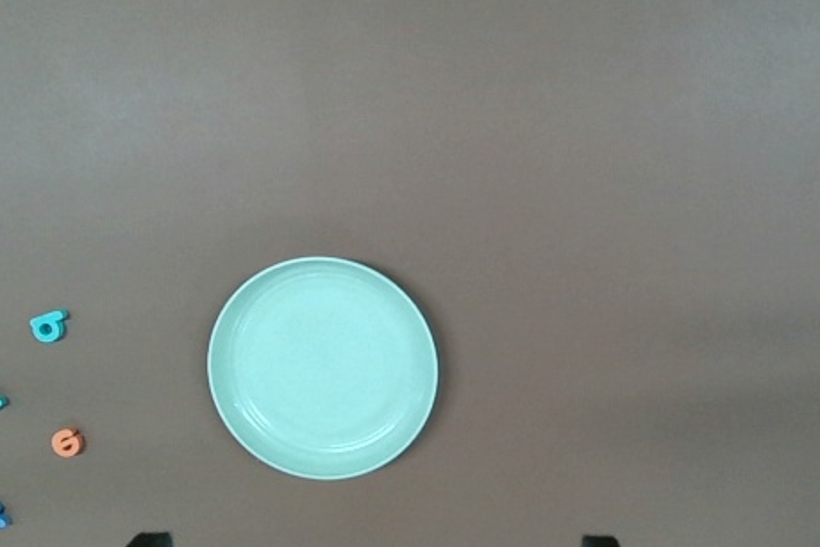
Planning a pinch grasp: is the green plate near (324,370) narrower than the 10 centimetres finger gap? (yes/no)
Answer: No.
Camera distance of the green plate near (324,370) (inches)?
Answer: 24.1 inches.
